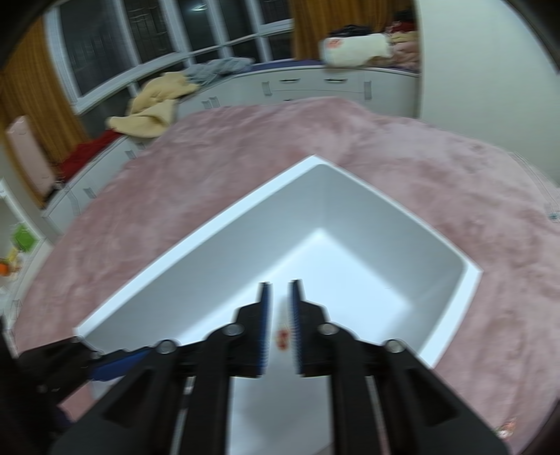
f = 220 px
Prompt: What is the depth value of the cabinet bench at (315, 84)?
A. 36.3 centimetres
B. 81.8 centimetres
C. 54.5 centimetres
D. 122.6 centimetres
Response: D

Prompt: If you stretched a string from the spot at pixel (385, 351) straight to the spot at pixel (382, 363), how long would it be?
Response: 0.5 centimetres

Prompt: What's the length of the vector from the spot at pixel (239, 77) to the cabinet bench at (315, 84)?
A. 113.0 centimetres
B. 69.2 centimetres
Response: B

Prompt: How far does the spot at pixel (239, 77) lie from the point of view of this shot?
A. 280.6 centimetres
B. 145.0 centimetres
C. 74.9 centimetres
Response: B

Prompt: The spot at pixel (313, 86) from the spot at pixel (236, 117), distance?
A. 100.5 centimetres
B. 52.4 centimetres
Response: A

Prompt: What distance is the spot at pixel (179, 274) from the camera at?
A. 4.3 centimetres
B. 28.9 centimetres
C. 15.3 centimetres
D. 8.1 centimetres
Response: C

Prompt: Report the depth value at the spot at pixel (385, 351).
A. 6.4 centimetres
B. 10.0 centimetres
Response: A

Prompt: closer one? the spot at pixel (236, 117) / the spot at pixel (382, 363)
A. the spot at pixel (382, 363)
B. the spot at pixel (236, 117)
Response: A

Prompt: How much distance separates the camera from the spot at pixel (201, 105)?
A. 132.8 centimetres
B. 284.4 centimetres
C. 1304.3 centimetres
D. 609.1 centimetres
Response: A

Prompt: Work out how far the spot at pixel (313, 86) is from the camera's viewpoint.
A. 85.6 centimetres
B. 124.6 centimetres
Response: B

